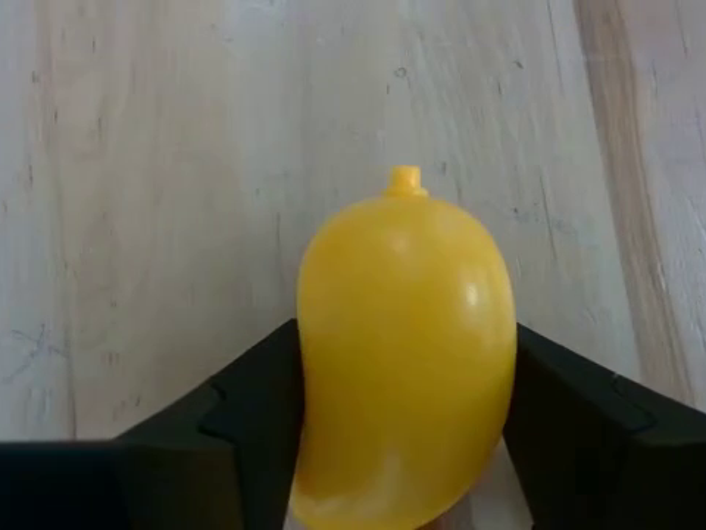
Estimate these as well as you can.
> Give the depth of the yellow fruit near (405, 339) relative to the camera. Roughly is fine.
Maybe 8 cm.
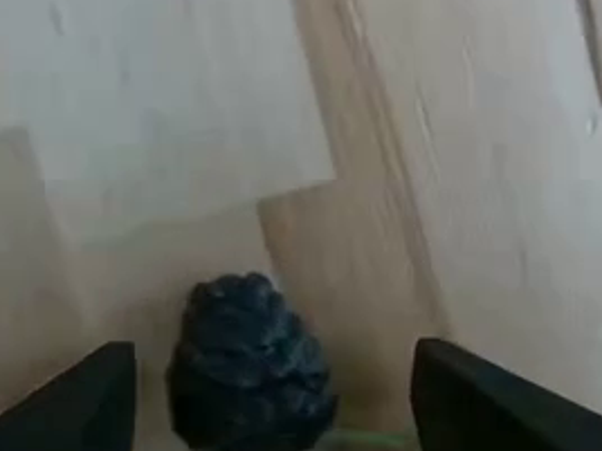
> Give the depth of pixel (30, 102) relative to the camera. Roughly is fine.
Maybe 11 cm.
